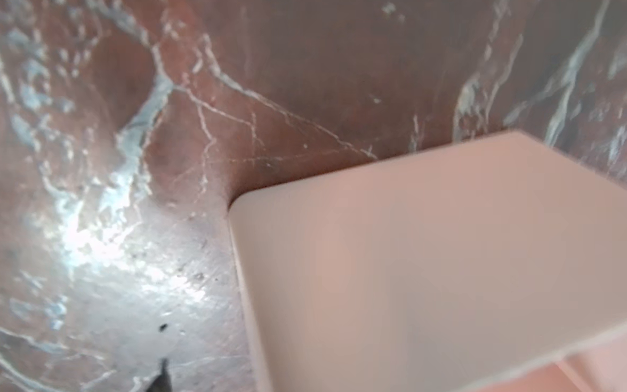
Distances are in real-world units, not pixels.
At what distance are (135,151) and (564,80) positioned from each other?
5.87 inches

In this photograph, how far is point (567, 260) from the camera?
0.093 m

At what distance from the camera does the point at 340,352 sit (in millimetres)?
74

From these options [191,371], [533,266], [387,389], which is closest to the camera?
[387,389]

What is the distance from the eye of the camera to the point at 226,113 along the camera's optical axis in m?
0.097

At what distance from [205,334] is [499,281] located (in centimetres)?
10.7

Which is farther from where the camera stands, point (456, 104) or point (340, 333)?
point (456, 104)

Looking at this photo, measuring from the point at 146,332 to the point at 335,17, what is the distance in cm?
12.0

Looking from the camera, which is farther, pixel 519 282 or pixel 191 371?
pixel 191 371

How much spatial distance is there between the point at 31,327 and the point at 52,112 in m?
0.073

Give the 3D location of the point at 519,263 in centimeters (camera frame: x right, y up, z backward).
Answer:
(4.8, -1.5, -9.2)

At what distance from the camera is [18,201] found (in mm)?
87

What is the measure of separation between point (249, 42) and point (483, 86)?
82mm

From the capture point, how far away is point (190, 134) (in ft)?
0.315

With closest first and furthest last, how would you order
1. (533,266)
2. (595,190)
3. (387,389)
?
1. (387,389)
2. (533,266)
3. (595,190)

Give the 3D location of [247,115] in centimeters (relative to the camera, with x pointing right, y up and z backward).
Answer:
(-1.9, 2.2, -10.0)

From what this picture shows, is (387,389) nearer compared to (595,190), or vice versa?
(387,389)

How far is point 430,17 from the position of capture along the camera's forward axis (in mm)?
106

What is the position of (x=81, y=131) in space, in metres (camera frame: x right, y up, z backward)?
(-0.059, 0.015, -0.084)

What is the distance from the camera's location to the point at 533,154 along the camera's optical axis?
128 mm

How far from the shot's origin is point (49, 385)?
0.411ft

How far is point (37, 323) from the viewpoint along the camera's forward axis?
0.358 feet
